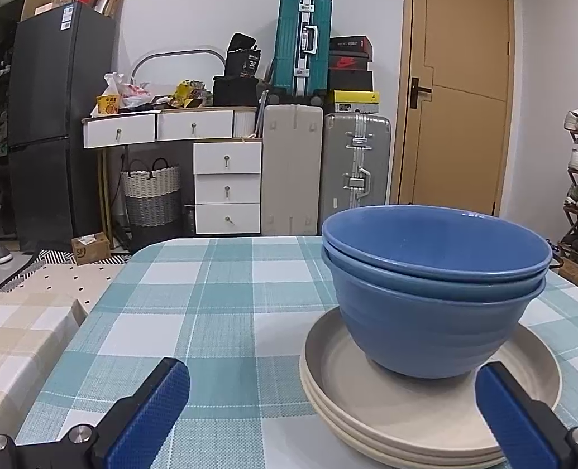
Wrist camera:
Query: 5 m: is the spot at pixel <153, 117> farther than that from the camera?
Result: nope
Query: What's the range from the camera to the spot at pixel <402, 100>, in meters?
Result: 2.76
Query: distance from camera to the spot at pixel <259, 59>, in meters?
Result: 2.46
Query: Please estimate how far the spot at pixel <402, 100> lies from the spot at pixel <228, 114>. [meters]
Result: 1.54
